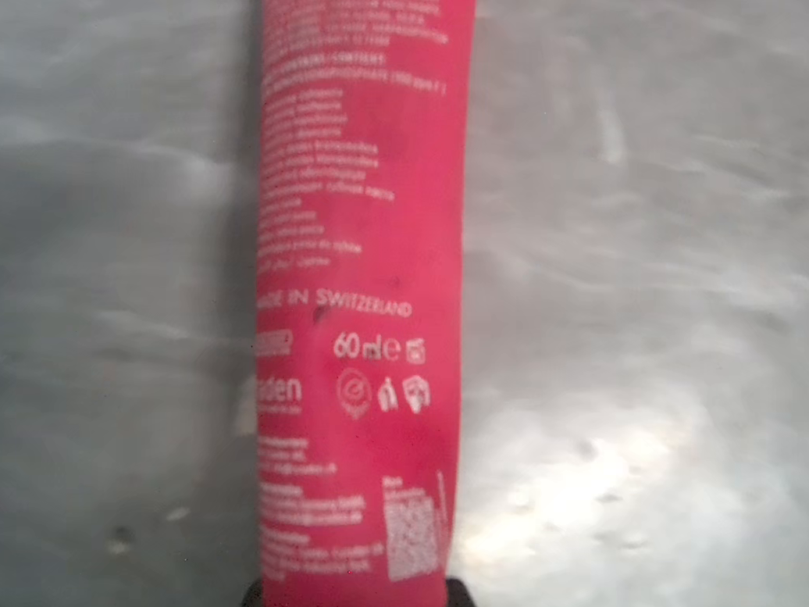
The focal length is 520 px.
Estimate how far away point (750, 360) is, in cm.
11.0
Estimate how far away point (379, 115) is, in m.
0.087
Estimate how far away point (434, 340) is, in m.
0.086
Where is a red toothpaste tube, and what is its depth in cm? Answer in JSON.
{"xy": [355, 202], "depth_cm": 8.4}
